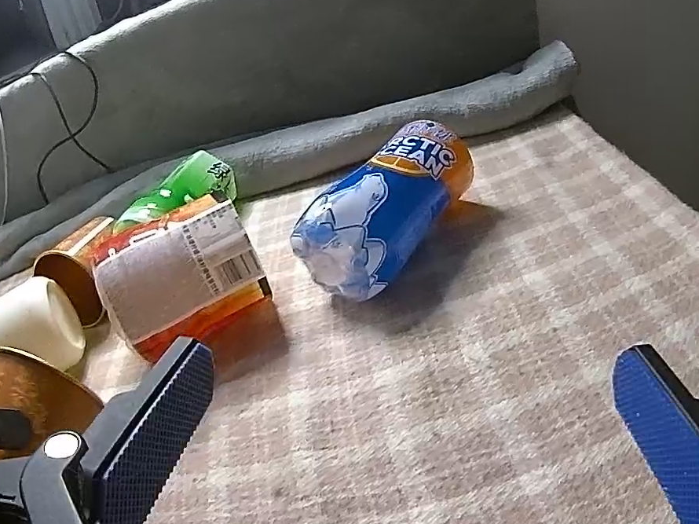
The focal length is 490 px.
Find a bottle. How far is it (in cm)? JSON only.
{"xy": [364, 227], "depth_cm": 25.7}
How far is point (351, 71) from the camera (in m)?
0.450
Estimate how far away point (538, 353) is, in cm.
22.0
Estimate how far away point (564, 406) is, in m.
0.192
